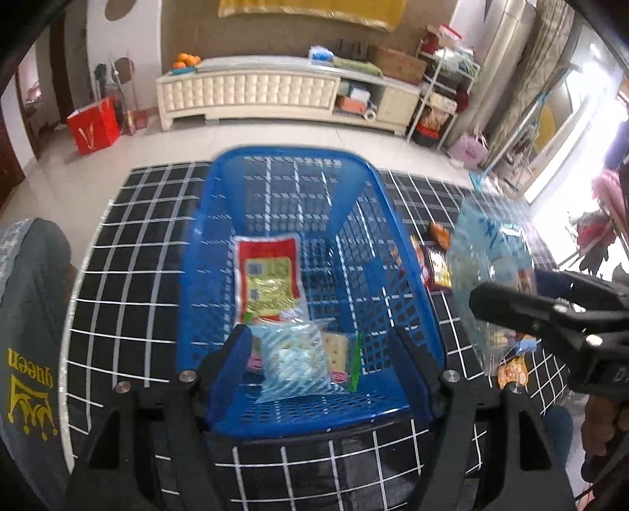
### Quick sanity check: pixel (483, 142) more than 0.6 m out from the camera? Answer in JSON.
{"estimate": true}

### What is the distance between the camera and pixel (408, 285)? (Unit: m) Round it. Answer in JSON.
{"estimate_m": 0.19}

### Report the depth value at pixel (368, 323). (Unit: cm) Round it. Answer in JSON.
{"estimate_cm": 25}

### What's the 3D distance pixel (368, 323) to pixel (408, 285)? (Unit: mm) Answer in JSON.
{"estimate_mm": 81}

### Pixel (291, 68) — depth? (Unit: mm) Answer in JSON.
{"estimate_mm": 1071}

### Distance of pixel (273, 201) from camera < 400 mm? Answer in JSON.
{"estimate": true}

